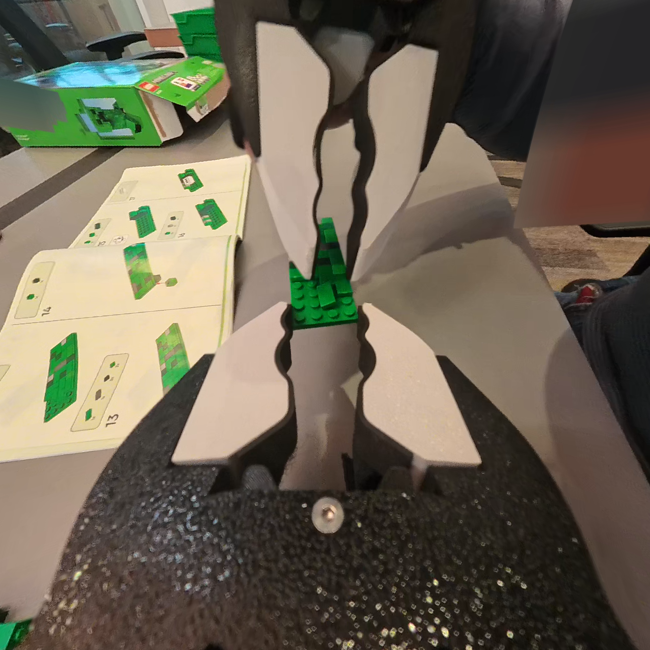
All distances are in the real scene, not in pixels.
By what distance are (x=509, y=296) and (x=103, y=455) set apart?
299 mm

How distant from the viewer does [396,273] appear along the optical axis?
0.241 metres

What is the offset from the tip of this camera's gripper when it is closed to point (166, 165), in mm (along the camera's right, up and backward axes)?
(-234, 227, -258)

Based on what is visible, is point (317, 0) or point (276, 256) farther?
point (276, 256)

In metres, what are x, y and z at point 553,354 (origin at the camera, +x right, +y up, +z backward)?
(0.155, -0.020, -0.185)

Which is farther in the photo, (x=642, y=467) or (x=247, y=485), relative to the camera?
(x=642, y=467)

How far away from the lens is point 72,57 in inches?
106.07

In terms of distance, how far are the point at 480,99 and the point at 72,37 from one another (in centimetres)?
455.0

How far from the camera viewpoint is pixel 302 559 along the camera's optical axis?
44 millimetres

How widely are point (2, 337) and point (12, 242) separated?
6.27 inches

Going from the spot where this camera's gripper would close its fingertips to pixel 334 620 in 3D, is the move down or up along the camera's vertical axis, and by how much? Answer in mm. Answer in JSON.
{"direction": "down", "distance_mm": 51}

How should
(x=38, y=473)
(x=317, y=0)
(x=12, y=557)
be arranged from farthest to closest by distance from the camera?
(x=38, y=473), (x=12, y=557), (x=317, y=0)

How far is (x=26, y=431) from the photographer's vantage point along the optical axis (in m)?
0.166

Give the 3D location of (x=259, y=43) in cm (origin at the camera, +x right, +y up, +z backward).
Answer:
(-2.3, 9.8, -9.5)

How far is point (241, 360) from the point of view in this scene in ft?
0.298

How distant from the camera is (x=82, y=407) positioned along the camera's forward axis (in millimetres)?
174

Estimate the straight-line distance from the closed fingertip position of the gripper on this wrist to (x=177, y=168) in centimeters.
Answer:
38.5

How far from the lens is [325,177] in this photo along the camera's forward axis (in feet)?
1.176

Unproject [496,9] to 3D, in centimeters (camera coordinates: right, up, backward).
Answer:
(10.2, 18.7, -16.2)

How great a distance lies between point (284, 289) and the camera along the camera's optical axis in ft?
0.768

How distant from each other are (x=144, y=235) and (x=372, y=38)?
277mm

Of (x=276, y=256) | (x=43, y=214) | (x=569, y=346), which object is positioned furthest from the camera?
(x=43, y=214)

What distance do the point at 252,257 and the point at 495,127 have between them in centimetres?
22.8

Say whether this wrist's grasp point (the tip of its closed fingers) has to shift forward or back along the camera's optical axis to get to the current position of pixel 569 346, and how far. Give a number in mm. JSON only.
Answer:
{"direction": "forward", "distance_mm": 44}

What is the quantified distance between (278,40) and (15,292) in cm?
30.9

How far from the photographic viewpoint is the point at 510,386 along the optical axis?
17.3 centimetres

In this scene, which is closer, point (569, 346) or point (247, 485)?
point (247, 485)
